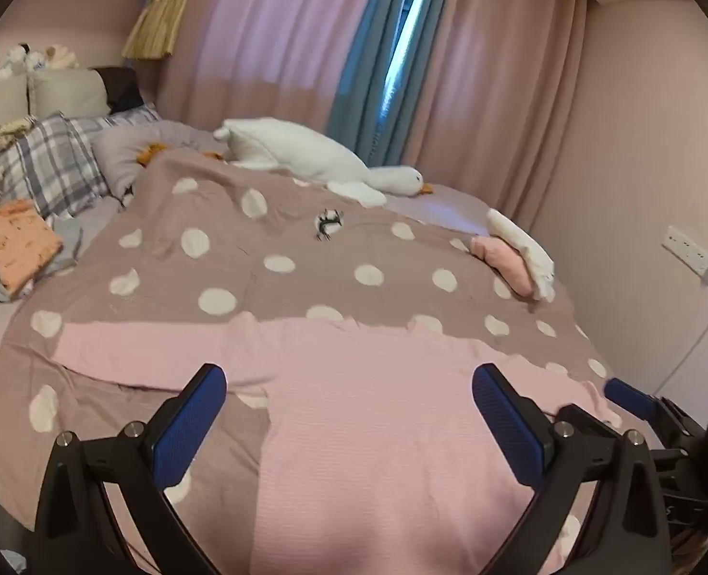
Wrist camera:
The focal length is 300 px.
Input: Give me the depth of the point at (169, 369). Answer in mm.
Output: Roughly 334 millimeters
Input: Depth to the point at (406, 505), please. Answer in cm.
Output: Roughly 26.3 centimeters
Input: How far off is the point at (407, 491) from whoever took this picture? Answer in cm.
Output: Roughly 28.0 centimeters
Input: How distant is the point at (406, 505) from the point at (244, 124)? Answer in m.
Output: Roughly 0.928 meters
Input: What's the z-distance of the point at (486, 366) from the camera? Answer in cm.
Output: Roughly 10.3 centimeters
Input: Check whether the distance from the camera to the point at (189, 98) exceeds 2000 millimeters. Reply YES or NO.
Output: NO
